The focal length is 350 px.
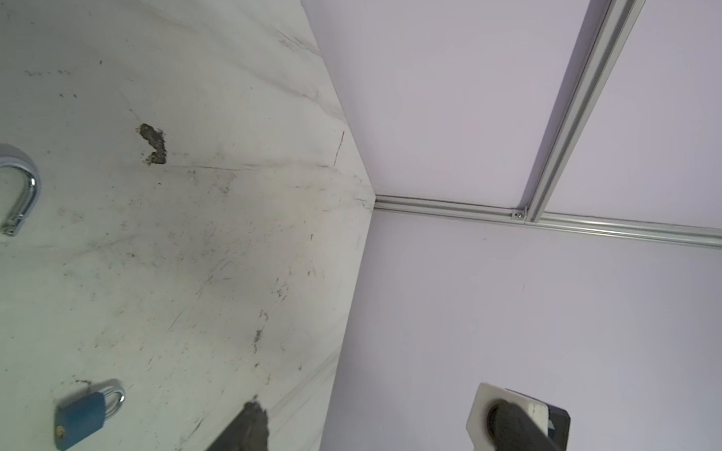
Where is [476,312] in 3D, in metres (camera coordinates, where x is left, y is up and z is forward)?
(-0.267, -0.187, 0.787)

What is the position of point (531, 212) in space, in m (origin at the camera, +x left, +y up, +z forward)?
(-0.390, 0.028, 0.767)

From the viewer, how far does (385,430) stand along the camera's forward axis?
74.8 centimetres

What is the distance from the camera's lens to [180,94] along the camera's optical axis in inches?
11.94

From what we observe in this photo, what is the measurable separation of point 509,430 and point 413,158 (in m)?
0.690

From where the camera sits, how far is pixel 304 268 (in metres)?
0.553

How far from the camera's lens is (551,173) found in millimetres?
640

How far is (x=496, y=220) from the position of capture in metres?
0.840

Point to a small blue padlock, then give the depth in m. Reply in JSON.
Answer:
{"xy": [81, 420], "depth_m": 0.245}

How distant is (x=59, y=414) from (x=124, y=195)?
13.9 centimetres

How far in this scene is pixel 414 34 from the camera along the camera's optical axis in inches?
19.12

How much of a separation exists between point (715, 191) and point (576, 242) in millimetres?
258

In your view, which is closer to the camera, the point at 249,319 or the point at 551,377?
the point at 249,319

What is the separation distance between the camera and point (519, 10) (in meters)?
0.419

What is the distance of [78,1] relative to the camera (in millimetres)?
226

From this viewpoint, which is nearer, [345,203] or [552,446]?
[552,446]

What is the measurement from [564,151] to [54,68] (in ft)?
2.087

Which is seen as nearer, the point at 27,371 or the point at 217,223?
the point at 27,371
